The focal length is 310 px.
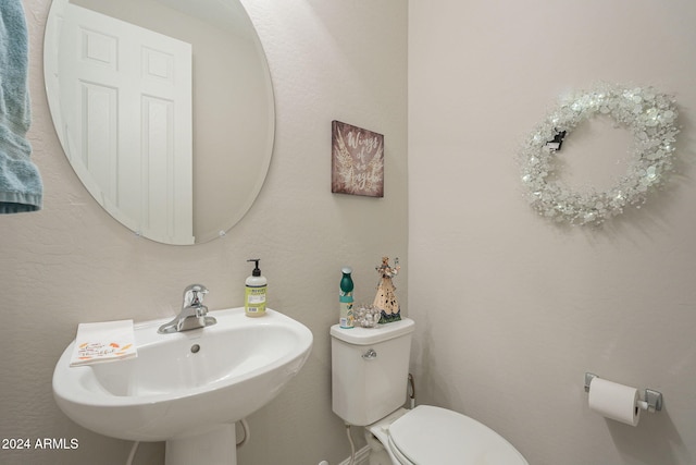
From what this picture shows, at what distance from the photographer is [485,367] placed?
138 cm

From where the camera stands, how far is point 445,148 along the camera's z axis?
1.52 m

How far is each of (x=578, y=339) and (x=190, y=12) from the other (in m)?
1.75

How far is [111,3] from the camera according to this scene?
2.72 ft

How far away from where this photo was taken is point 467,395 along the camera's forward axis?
144cm

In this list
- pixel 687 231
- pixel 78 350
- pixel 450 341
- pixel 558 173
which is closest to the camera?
pixel 78 350

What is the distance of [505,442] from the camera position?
3.34ft

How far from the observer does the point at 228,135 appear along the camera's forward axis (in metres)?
1.05

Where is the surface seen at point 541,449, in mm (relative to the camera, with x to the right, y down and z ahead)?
(769, 863, 1224)

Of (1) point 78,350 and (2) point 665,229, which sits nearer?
(1) point 78,350

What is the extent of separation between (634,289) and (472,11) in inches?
52.8

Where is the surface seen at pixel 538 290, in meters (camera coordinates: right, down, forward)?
(0.77, 0.23, 1.24)

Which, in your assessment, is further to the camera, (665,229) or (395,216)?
(395,216)

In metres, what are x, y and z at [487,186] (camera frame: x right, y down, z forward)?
(0.63, -0.20, 1.38)

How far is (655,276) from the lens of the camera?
101 centimetres

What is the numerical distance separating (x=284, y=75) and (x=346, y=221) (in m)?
0.63

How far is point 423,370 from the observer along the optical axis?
160cm

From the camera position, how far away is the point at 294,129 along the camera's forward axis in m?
1.19

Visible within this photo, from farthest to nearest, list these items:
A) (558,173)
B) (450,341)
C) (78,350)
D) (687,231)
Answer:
(450,341)
(558,173)
(687,231)
(78,350)

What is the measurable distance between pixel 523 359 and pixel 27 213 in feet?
5.54

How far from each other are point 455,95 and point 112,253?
1.51 metres

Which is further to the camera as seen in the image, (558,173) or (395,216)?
(395,216)

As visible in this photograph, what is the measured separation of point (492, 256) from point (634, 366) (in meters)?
0.58
